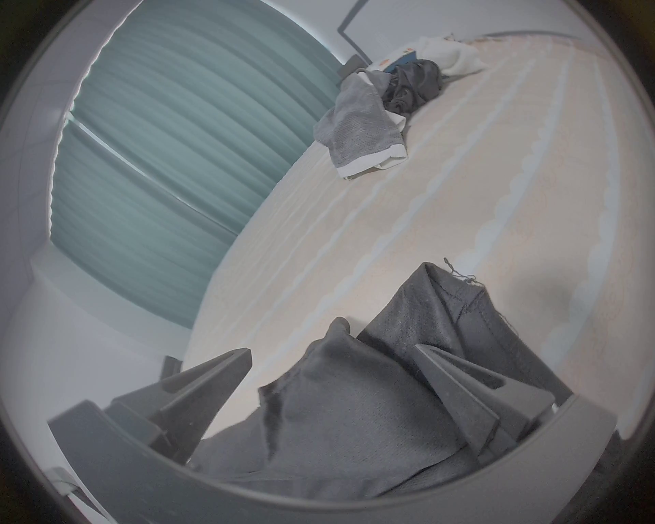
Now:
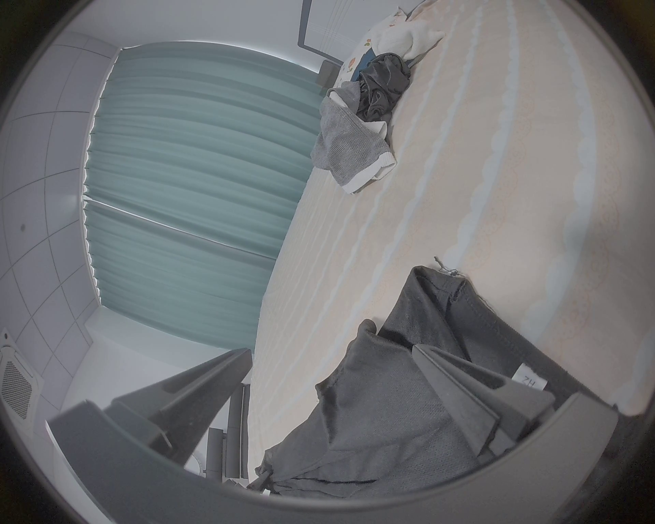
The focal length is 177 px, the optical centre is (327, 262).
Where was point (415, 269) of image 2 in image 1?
[424, 265]
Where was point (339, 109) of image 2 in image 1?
[366, 86]
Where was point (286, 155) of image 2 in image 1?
[281, 131]
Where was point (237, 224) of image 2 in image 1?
[208, 187]
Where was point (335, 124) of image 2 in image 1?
[354, 100]
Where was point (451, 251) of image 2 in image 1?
[466, 255]
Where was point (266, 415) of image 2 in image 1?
hidden
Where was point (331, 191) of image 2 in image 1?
[321, 172]
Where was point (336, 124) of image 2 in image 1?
[357, 100]
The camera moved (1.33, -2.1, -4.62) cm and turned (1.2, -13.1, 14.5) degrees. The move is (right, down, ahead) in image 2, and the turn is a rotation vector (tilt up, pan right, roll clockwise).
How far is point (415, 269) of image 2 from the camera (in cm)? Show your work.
Match in image 1: (424, 265)
Lens distortion: too large to triangulate
Depth by eye ≈ 14.3 cm
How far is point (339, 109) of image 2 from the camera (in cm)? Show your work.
Match in image 1: (366, 86)
Lens distortion: too large to triangulate
Depth by eye ≈ 23.4 cm
